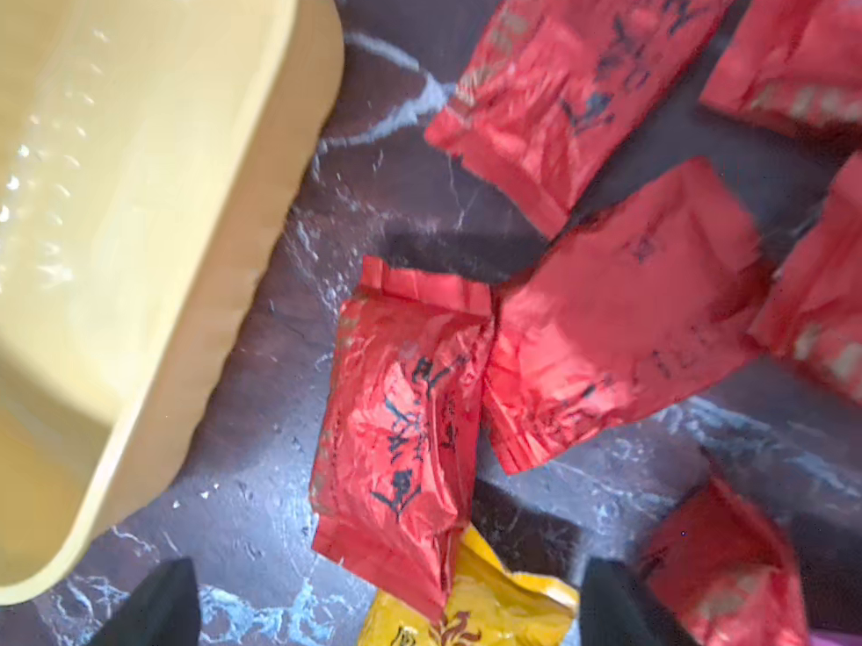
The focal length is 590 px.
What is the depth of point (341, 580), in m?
0.225
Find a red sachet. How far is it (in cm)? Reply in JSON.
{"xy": [607, 17], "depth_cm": 17.3}
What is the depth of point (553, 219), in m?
0.190
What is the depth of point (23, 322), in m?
0.277
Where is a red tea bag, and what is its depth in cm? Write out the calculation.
Pixel: (625, 320)
Endpoints: (484, 401), (758, 238)
Size in the image = sqrt((758 - 484)^2 + (401 - 238)^2) = 319 px
Actual size: about 9.4 cm
Depth = focal length * actual size / size in the image = 590 * 9.4 / 319 = 17.4 cm
